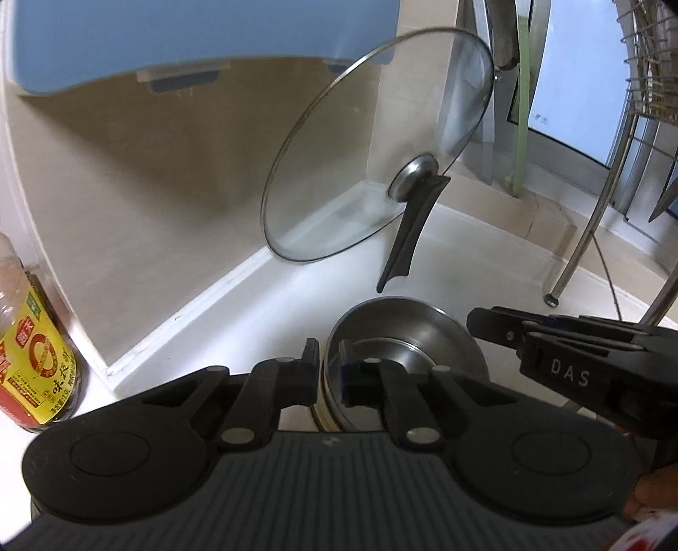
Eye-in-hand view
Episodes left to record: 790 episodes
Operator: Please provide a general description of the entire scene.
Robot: The photo shows a kitchen corner viewed from above a black gripper, with a metal pot standing on a white counter. A transparent lid with a dark handle is held above the pot, and a bottle with a yellow label stands at the left. A window and part of a wire rack are visible at the upper right.
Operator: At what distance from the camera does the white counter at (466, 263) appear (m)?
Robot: 0.466 m
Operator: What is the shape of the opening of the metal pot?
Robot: The opening of the metal pot is round.
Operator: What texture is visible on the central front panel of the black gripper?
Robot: The central panel is covered with parallel vertical ridges.
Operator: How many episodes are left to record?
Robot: 790 episodes
